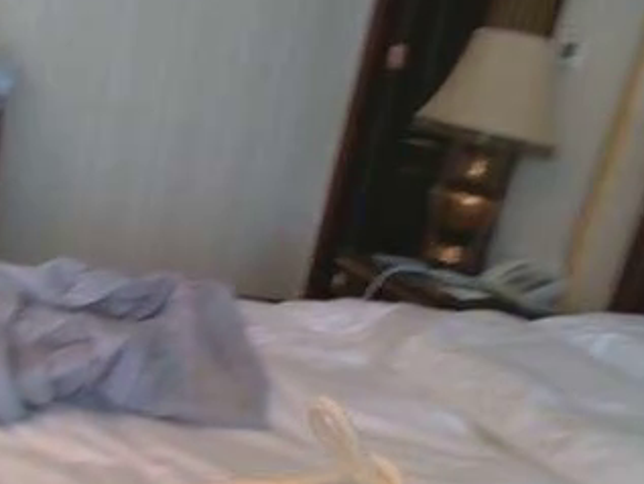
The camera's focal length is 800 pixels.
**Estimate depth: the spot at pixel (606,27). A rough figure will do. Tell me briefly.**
I'd estimate 2.6 m.

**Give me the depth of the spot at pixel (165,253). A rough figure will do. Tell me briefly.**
Approximately 3.5 m.

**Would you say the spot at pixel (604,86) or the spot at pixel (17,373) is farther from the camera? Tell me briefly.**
the spot at pixel (604,86)

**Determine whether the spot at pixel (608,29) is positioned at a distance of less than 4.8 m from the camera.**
yes

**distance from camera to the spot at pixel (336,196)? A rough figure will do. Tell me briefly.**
Depth: 3.8 m.

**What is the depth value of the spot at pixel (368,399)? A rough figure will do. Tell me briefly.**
Looks like 1.2 m.

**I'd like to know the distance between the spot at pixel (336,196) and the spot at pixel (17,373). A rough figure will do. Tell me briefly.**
Around 3.0 m, point to point.

